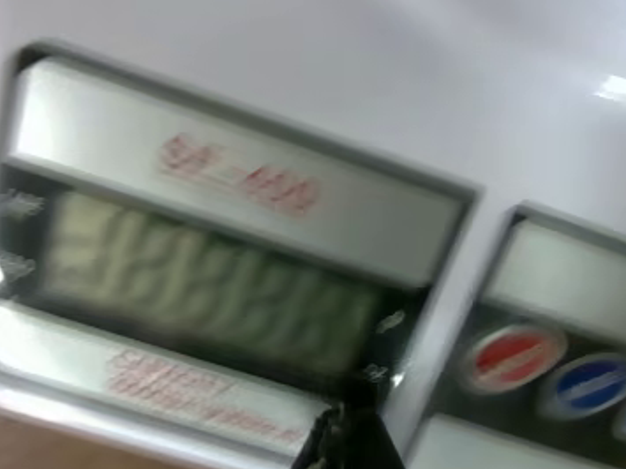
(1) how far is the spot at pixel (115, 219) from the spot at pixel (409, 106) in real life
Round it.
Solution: Approximately 5 centimetres
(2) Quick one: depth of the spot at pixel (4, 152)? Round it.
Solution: Approximately 9 centimetres
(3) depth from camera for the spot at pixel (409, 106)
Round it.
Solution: Approximately 8 centimetres
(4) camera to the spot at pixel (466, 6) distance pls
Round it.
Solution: Approximately 8 centimetres
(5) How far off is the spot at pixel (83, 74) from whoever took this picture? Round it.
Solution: Approximately 8 centimetres
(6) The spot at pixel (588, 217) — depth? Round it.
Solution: Approximately 8 centimetres
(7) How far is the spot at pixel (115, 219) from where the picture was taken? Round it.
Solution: Approximately 9 centimetres
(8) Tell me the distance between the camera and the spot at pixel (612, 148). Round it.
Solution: Approximately 8 centimetres
